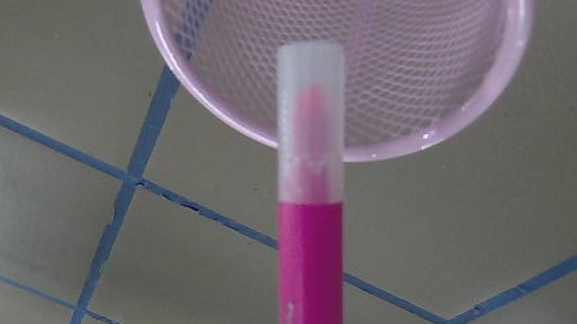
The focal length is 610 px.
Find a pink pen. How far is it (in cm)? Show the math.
Location: (310, 65)
Edge pixels: (279, 302), (341, 302)
Size in pixels = 341 − 279 = 62 px
True size ≈ 1.5 cm
Depth = focal length × true size ÷ size in pixels = 610 × 1.5 ÷ 62 = 14.8 cm
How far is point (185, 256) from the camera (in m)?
0.437
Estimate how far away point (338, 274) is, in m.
0.144
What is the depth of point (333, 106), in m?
0.137
